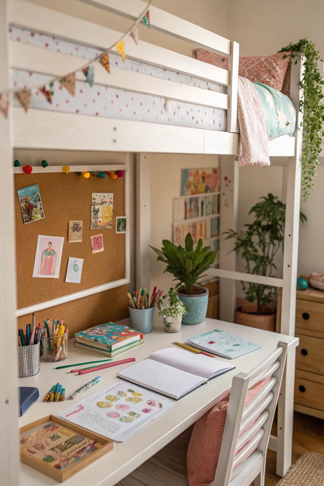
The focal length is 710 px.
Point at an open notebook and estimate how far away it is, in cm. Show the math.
Location: (174, 371)
Opposite edges: (119, 376), (234, 367)
Size in the image = √((234 - 119)² + (376 - 367)²) = 115 px
Physical size ≈ 29.1 cm
Depth = focal length × physical size / size in the image = 710 × 29.1 / 115 = 179.7 cm
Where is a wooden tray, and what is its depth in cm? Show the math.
Location: (65, 453)
Opposite edges: (20, 448), (111, 448)
Size in the image = 111 - 20 = 91 px
Physical size ≈ 18.5 cm
Depth = focal length × physical size / size in the image = 710 × 18.5 / 91 = 144.3 cm
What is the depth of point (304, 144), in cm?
220.2
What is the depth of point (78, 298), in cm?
204.4
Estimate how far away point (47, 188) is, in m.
1.914
